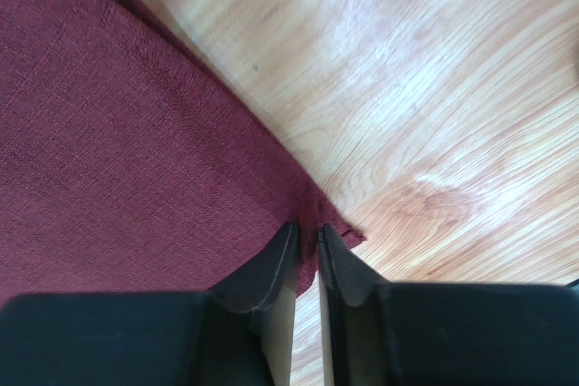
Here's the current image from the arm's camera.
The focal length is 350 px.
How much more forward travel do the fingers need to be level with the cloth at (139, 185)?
1.0 centimeters
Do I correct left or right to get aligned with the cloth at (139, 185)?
left
